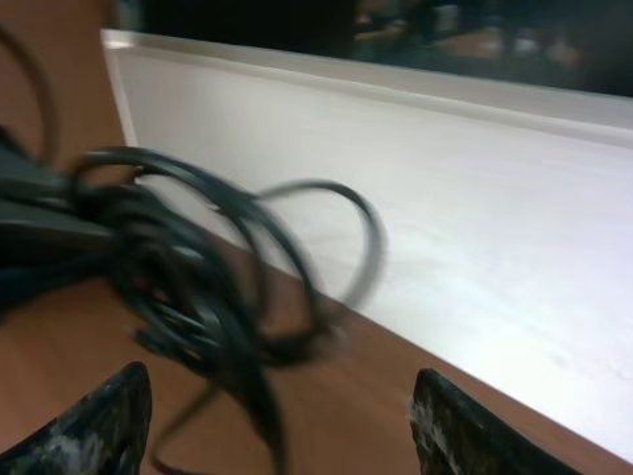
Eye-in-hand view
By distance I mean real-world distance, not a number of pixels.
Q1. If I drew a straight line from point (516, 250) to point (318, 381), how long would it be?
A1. about 12.5 inches

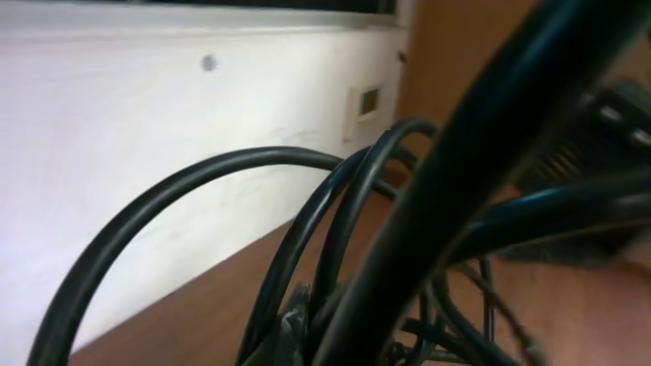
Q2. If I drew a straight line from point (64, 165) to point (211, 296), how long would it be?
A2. about 11.0 inches

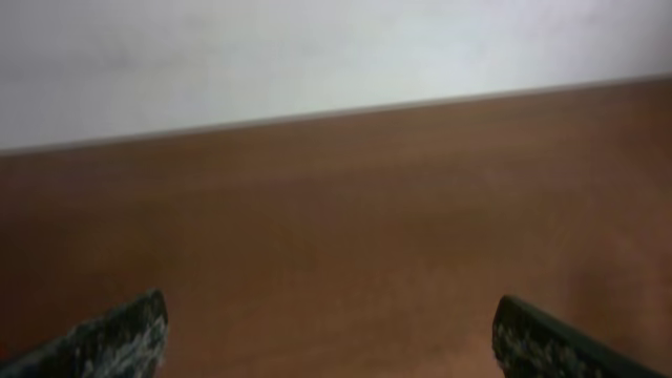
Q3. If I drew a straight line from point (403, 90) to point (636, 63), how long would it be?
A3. about 19.7 inches

